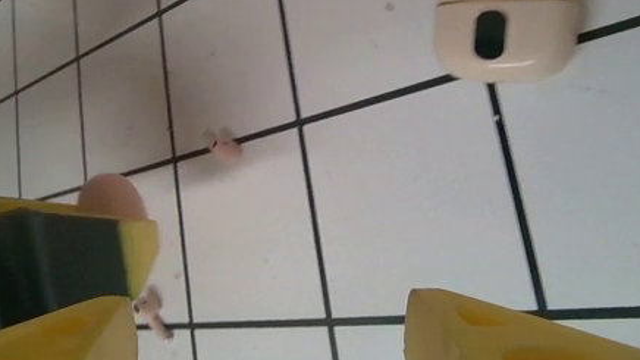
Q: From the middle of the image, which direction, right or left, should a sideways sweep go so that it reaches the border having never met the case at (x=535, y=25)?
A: left
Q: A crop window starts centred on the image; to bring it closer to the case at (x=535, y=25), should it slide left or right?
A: right
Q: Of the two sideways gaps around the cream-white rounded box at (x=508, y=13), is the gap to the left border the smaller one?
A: no
